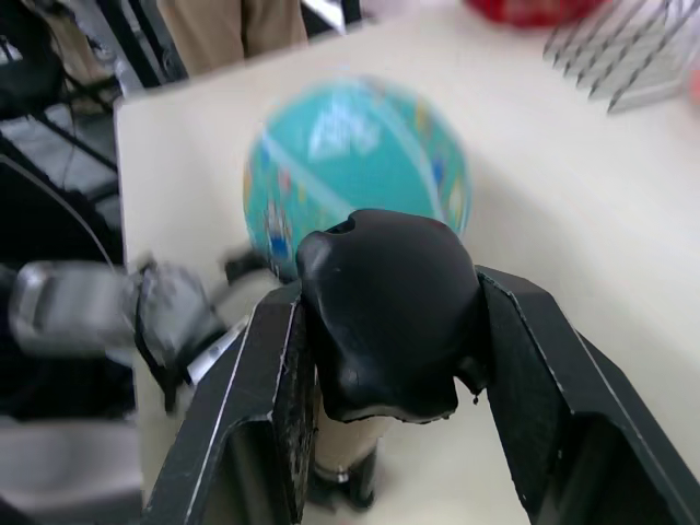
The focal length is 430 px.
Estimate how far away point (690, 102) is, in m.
0.470
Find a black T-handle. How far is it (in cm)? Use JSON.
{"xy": [386, 313], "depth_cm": 7.6}
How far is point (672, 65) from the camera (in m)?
0.510
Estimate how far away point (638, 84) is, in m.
0.501
